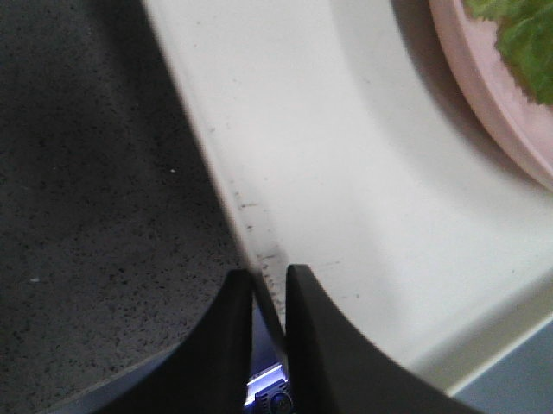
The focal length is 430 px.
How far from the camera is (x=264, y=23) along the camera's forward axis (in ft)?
0.45

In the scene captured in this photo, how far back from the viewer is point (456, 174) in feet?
0.53

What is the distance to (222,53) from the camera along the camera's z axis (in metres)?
0.13

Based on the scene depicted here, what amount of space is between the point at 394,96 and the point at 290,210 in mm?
59

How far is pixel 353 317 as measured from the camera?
14.4 centimetres

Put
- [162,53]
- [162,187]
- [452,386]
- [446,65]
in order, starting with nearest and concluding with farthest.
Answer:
1. [452,386]
2. [446,65]
3. [162,187]
4. [162,53]

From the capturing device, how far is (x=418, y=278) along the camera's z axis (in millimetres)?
152

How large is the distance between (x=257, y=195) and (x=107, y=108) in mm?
150

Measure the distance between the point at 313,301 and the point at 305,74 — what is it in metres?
0.08

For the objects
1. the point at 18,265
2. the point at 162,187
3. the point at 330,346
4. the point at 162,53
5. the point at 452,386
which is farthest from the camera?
the point at 162,53

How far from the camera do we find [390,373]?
0.225 feet

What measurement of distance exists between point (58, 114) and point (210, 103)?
145mm

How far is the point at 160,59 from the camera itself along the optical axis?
0.863 ft

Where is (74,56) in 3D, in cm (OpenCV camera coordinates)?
(-11.1, -7.6, 25.1)

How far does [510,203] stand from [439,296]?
1.91 inches

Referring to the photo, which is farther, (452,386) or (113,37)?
(113,37)

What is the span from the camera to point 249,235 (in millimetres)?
135

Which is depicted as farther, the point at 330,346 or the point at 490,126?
the point at 490,126

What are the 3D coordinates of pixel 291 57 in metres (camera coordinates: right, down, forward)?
(0.009, -0.043, 0.141)

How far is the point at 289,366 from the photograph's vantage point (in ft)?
0.37

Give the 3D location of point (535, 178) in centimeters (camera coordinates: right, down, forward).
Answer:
(10.1, -0.3, 16.0)

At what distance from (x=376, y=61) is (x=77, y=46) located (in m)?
0.18

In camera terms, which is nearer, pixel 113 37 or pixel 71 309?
pixel 71 309
